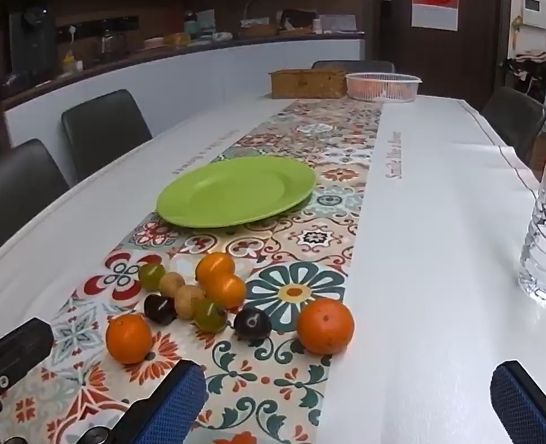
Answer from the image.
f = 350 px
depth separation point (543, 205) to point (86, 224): 27.3 centimetres.
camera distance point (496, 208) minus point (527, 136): -17.4 centimetres.
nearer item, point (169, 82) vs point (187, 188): Point (187, 188).
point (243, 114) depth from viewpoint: 99.1 centimetres.
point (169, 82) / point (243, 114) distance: 88.2 centimetres.
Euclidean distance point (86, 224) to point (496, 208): 59.4 centimetres.
